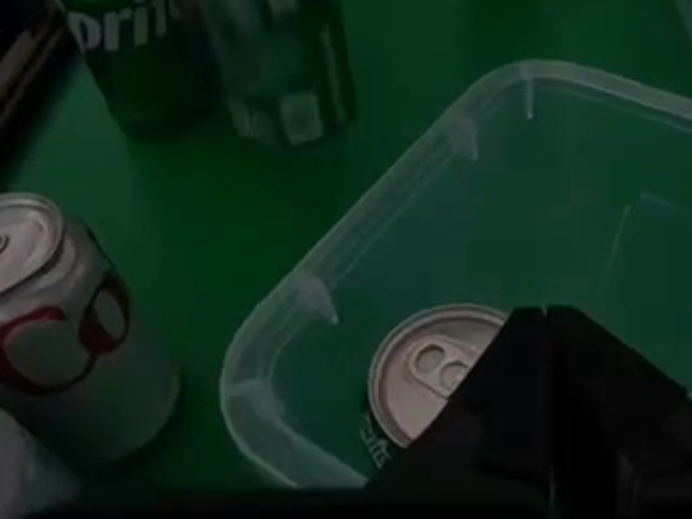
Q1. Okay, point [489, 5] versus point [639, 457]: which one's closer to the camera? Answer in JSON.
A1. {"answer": "point [639, 457]"}

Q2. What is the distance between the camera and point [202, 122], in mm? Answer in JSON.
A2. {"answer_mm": 516}

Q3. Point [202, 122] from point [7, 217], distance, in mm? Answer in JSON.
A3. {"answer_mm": 239}

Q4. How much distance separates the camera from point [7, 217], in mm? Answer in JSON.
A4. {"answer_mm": 293}

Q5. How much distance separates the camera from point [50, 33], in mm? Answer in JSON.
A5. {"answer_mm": 600}

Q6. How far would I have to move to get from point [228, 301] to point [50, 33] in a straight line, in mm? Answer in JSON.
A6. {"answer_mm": 326}

